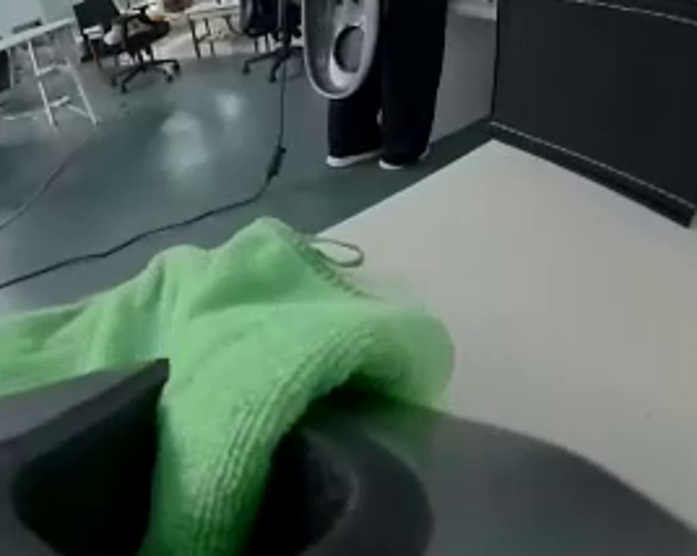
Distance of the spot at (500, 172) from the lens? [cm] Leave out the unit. 22.0
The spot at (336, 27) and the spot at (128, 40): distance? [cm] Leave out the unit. 211.2
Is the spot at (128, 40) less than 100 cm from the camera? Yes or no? no
